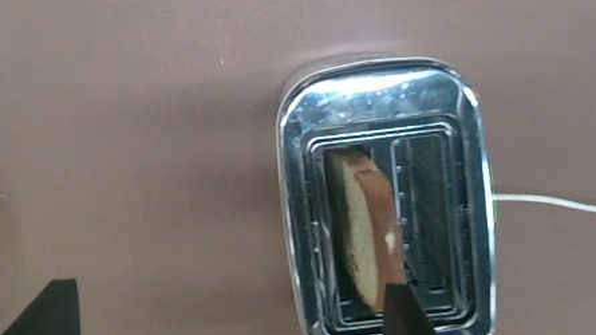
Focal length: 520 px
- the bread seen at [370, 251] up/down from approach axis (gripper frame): 6.0 centimeters down.
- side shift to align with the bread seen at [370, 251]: 8.0 centimeters to the right.
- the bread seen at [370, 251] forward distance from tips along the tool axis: 18.1 centimeters.
